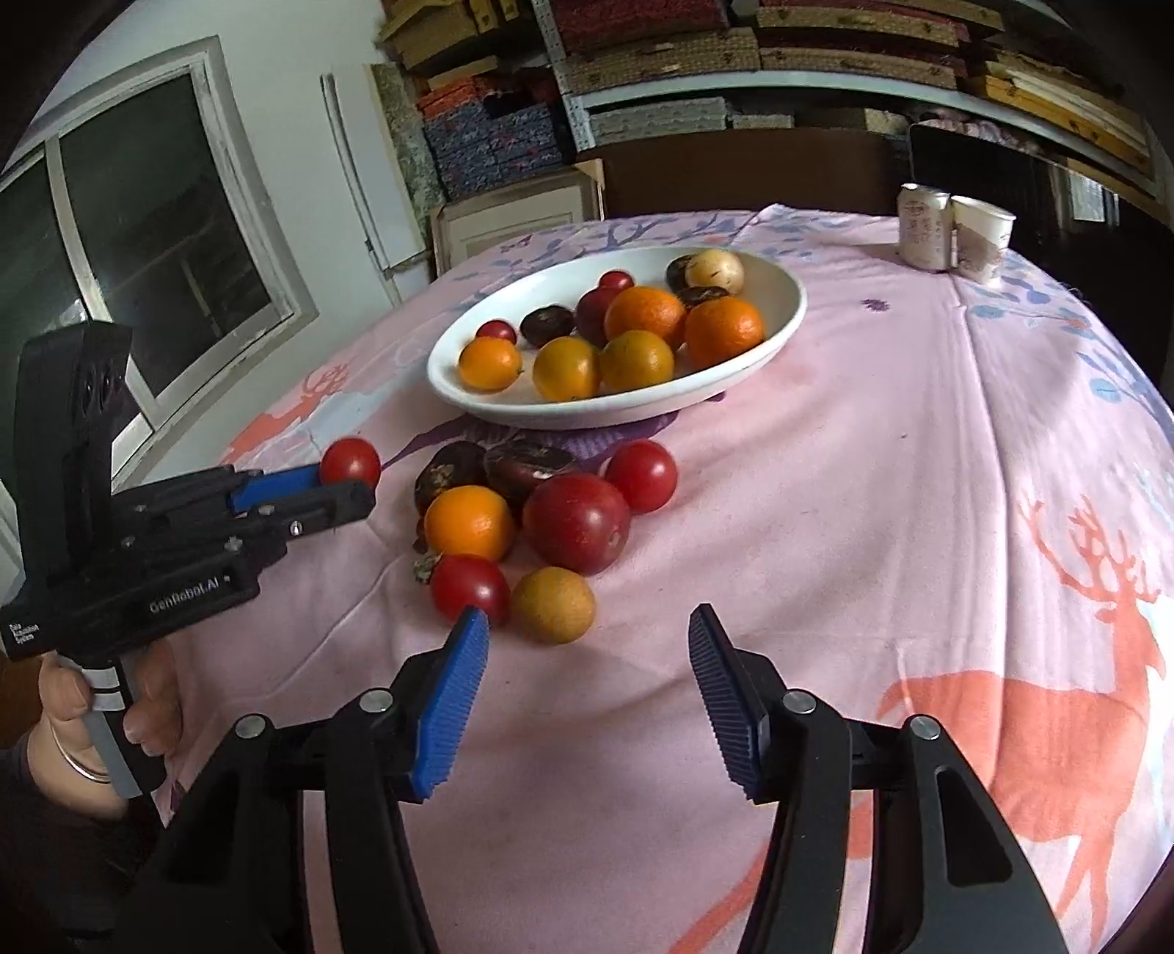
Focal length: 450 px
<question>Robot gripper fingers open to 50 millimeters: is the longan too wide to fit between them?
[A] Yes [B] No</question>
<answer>B</answer>
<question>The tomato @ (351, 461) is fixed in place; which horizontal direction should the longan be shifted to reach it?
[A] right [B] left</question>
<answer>B</answer>
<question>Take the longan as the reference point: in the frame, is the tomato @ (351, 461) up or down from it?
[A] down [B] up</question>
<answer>B</answer>
